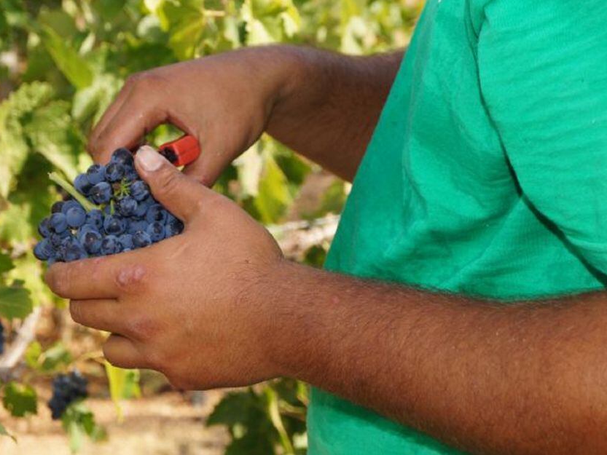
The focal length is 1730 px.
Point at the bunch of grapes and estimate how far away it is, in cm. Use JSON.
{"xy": [104, 215], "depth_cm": 97.6}
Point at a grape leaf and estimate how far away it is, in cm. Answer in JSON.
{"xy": [13, 134], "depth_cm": 148.2}
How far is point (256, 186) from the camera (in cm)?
168.7
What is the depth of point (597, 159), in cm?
82.2
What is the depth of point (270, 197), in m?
1.75
